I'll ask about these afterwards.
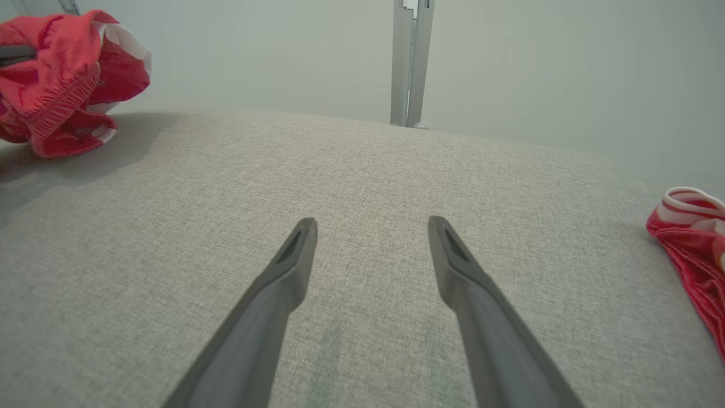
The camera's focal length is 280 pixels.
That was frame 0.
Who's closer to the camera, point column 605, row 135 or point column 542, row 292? Point column 542, row 292 sits closer.
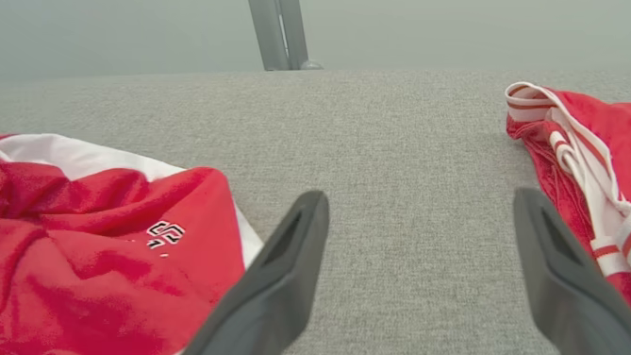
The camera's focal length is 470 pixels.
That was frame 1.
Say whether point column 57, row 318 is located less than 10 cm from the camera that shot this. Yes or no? No.
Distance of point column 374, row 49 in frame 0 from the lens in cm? Roughly 53.7 cm.
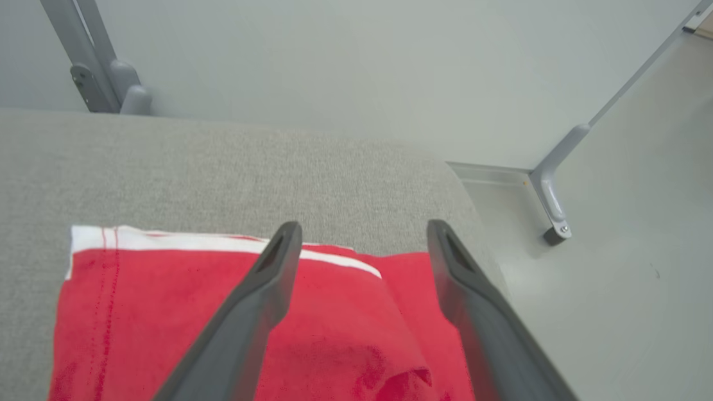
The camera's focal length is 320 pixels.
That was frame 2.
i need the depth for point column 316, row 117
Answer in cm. It's 61.7 cm away.
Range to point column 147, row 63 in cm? 50.3 cm.
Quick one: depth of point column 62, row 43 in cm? I'd say 45.2 cm.
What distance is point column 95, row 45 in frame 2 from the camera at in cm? It's 46.9 cm away.
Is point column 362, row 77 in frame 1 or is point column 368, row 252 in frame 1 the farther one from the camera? It's point column 362, row 77 in frame 1.
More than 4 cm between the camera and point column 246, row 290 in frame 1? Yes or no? Yes.
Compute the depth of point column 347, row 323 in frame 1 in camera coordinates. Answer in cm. The camera is 19.8 cm from point column 347, row 323 in frame 1.
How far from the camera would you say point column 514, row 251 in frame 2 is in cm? I'd estimate 86.0 cm.
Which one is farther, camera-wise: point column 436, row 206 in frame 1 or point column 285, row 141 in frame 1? Probably point column 285, row 141 in frame 1.
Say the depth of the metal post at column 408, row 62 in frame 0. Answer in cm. I'd estimate 53.8 cm.
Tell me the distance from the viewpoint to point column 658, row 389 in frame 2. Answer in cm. Somewhere near 65.9 cm.
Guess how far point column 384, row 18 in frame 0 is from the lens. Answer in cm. Point column 384, row 18 in frame 0 sits about 49.7 cm away.
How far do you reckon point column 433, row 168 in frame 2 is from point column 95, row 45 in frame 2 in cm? I get 54.6 cm.
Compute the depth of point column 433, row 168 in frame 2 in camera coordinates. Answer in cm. The camera is 36.6 cm from point column 433, row 168 in frame 2.
